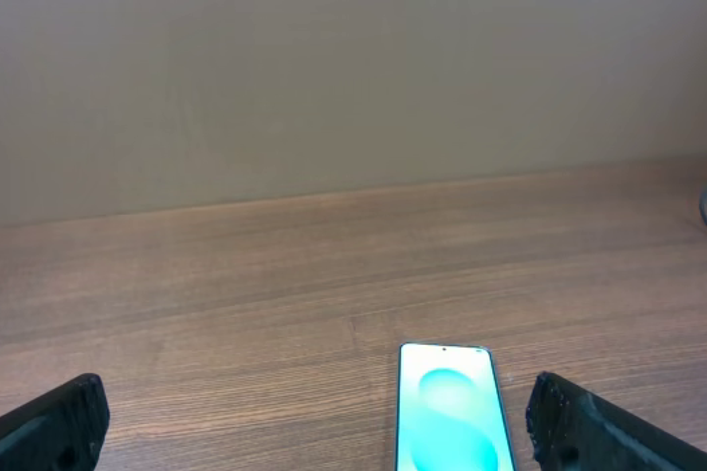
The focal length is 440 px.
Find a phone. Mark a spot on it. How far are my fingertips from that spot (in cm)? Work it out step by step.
Where the fingertips would meet: at (317, 396), depth: about 9.5 cm
Phone: at (452, 448), depth: about 26.4 cm
Forward = object depth - fingertip depth = 26.4 - 9.5 = 16.9 cm
Right of the fingertips: about 8.1 cm
Down from the fingertips: about 9.2 cm
Distance = sqrt(forward^2 + right^2 + down^2) = sqrt(16.9^2 + 8.1^2 + 9.2^2) = 20.9 cm
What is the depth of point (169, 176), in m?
0.60
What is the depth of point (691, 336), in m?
0.35
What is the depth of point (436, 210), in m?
0.57
